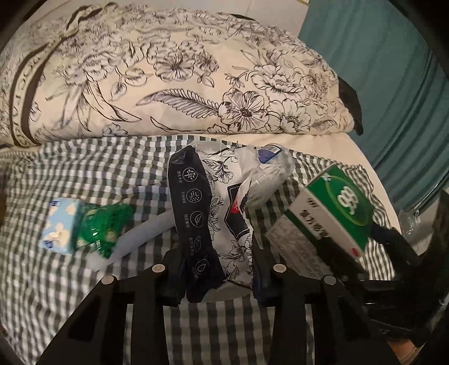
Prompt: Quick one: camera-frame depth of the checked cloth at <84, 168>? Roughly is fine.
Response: 20 cm

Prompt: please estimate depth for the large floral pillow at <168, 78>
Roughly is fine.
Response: 23 cm

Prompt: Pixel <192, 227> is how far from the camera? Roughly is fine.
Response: 10 cm

